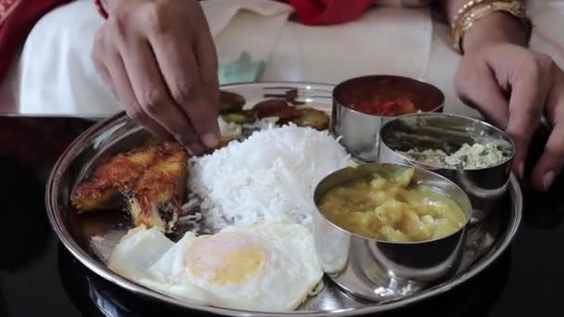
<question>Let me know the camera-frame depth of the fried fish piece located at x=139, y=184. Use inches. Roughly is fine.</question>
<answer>27</answer>
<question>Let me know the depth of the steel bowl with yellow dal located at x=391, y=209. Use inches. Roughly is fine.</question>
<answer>24</answer>
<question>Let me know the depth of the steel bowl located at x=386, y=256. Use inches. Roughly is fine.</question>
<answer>23</answer>
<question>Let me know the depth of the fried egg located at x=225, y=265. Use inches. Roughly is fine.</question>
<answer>24</answer>
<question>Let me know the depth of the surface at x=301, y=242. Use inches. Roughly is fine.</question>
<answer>25</answer>
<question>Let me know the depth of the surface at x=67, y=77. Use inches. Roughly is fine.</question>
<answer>35</answer>
